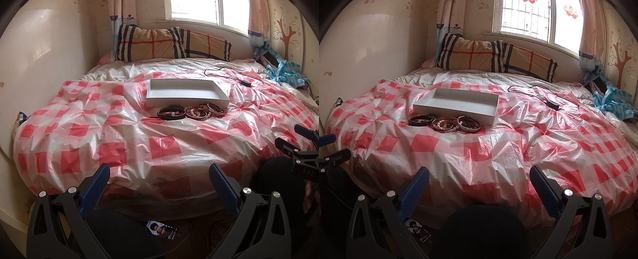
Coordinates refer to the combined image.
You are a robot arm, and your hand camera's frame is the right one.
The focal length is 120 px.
Prompt: From the spot at pixel (452, 172), how far is the tray @ (422, 108)? Answer in a sentence.
Response: The Euclidean distance from the spot at pixel (452, 172) to the tray @ (422, 108) measures 28.8 centimeters.

Prompt: How far away does the tray @ (422, 108) sit from the point where this was shot? Answer in a sentence.
Response: The estimated depth of the tray @ (422, 108) from the camera is 38.5 centimeters.

Prompt: Tell me how far it is between the spot at pixel (419, 163) and the spot at pixel (487, 211). Answer in a sentence.
Response: distance from the spot at pixel (419, 163) to the spot at pixel (487, 211) is roughly 14.2 centimeters

Prompt: nearer the camera? the spot at pixel (487, 211) or the spot at pixel (389, 173)
Answer in a sentence.
Response: Between the spot at pixel (487, 211) and the spot at pixel (389, 173), the one closer to the camera is the spot at pixel (487, 211).

Prompt: I'd like the distance from the camera to the spot at pixel (537, 144). Answer in a sentence.
Response: The distance from the camera to the spot at pixel (537, 144) is 28.5 centimeters.

Prompt: Give the depth of the spot at pixel (438, 127) relative to the camera. Answer in a sentence.
Response: The distance between the lens and the spot at pixel (438, 127) is 32.7 centimeters.

Prompt: What's the z-distance of the spot at pixel (452, 172) from the camera? Answer in a sentence.
Response: The estimated depth of the spot at pixel (452, 172) from the camera is 19.1 centimeters.

